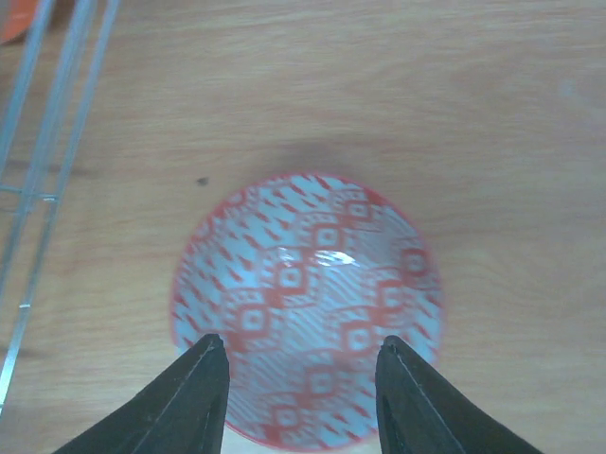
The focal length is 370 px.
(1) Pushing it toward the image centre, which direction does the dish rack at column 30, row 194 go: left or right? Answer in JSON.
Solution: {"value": "right"}
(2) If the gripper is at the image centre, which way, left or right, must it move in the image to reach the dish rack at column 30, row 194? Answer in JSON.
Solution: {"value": "left"}
